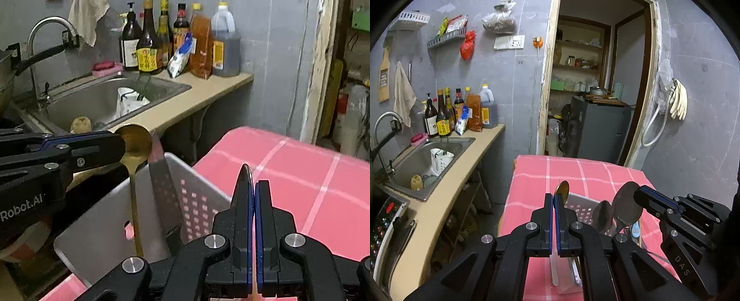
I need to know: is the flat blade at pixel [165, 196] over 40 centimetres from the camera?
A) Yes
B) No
B
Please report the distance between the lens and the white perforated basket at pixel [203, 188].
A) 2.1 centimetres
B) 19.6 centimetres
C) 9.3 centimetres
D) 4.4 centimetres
B
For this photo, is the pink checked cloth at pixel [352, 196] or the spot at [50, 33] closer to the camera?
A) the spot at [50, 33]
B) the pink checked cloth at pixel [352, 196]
B
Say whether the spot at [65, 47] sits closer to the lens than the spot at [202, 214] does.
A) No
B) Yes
A
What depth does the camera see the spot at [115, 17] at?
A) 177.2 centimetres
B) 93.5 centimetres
B
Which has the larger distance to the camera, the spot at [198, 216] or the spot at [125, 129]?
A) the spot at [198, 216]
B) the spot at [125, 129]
A
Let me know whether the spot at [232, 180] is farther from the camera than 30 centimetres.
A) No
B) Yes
B
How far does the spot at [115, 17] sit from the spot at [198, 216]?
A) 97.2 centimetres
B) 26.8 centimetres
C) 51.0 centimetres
A
